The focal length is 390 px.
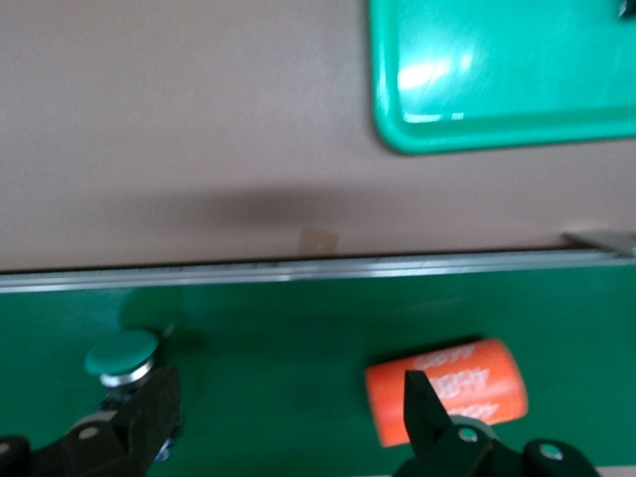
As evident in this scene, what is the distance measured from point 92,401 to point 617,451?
1.152 ft

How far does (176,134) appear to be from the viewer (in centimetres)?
28.0

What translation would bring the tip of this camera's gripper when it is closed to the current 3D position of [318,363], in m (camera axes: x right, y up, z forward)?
(0.010, -0.018, 0.079)

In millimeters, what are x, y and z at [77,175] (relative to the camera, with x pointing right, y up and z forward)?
(-183, 49, 287)

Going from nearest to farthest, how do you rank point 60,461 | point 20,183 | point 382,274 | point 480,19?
point 60,461
point 382,274
point 480,19
point 20,183

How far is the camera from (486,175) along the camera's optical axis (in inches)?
11.24

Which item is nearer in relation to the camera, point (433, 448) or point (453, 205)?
point (433, 448)

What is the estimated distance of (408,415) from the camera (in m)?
0.139

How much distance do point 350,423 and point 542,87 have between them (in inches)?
10.57

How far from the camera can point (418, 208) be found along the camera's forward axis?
0.958 feet

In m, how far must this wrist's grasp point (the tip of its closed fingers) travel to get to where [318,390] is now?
0.092

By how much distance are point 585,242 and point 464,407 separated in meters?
0.160

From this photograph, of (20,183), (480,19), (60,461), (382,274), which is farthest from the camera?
(20,183)

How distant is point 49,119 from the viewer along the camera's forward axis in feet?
0.910

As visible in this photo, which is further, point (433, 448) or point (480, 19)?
point (480, 19)

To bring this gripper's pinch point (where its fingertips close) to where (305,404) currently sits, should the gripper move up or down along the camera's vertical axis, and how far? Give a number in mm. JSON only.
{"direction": "down", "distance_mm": 48}

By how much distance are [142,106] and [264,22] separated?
105mm

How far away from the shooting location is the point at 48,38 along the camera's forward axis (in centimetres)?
26.4

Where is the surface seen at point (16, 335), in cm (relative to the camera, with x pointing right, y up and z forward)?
(-18.9, -5.9, 23.7)

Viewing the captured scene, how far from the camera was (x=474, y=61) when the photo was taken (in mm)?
267

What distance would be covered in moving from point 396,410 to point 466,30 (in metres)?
0.251

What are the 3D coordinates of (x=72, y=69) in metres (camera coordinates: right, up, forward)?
(-0.176, 0.121, 0.269)

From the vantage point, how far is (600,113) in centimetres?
26.9

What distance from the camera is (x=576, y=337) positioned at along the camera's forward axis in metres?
0.240

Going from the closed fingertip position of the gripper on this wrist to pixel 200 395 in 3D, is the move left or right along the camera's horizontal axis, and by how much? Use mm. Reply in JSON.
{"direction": "left", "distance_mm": 67}

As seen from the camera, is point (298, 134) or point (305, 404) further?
point (298, 134)

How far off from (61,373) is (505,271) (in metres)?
0.284
